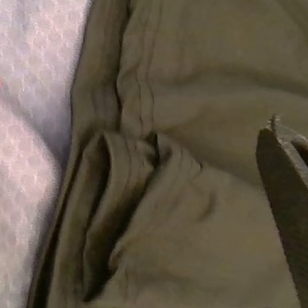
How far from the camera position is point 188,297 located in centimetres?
23.0

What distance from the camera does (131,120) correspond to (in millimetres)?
207

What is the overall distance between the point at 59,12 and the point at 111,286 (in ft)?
0.42

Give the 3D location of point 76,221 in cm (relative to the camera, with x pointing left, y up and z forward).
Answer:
(3.6, -3.1, 19.8)

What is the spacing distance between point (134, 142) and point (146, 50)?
48 millimetres

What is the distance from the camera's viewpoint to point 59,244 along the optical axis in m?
0.19

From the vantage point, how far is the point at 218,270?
0.24m

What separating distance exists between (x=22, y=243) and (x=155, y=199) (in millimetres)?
63

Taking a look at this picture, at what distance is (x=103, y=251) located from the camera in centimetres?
20.4

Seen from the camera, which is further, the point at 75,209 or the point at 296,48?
the point at 296,48

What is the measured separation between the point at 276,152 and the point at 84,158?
103 millimetres

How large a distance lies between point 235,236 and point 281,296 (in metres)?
0.05

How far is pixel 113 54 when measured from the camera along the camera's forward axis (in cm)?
21.2

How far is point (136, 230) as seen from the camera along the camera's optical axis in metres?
0.20

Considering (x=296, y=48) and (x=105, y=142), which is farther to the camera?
(x=296, y=48)

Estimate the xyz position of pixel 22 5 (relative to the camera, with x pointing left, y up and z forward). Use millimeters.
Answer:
(60, 68, 191)

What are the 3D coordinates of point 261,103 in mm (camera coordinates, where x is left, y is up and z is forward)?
(-59, 29, 260)

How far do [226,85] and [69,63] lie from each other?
0.09 metres

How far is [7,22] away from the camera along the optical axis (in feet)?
0.62

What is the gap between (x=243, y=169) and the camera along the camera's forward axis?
0.26 m
